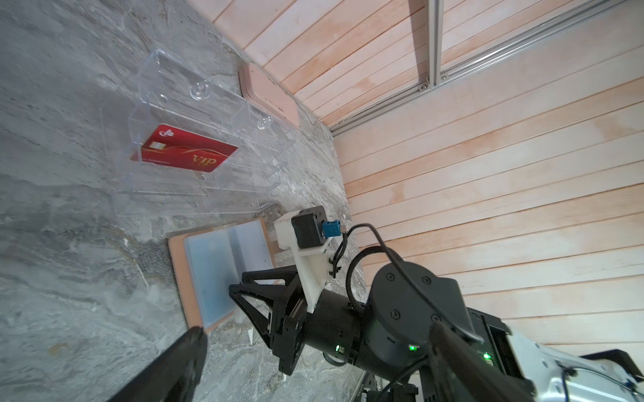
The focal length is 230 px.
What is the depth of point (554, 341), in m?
0.619
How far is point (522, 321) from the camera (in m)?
0.649
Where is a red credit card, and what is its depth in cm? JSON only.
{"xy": [173, 147], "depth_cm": 21.1}
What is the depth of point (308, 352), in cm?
39.6
